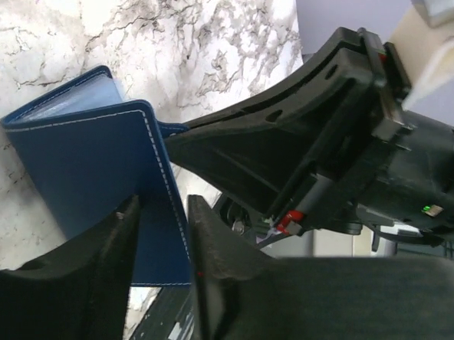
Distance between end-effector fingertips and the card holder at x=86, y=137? That's about 4.4 cm.
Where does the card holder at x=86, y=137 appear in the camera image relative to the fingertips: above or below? The card holder at x=86, y=137 appears above the fingertips in the camera image.
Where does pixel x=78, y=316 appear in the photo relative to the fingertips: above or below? In the photo, pixel x=78, y=316 is below the fingertips.
